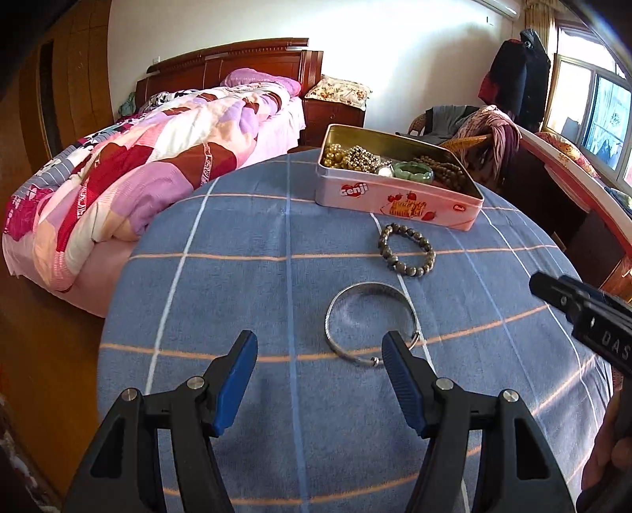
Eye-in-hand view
### What depth does the camera see the surface at 338,433 at? Use centimeters. Use a full sentence.
The surface at 338,433 sits 11.3 centimeters from the camera.

### What depth does the camera see the surface at 448,306 at? Use centimeters. Use a full sentence.
The surface at 448,306 sits 17.9 centimeters from the camera.

### What depth does the camera see the surface at 376,72 at? Use centimeters. Use a full sentence.
The surface at 376,72 sits 167.9 centimeters from the camera.

### What depth does the camera see the surface at 329,139 at? Use centimeters. Use a full sentence.
The surface at 329,139 sits 32.9 centimeters from the camera.

### What depth does the camera see the surface at 209,215 at? Use centimeters. Use a full sentence.
The surface at 209,215 sits 22.2 centimeters from the camera.

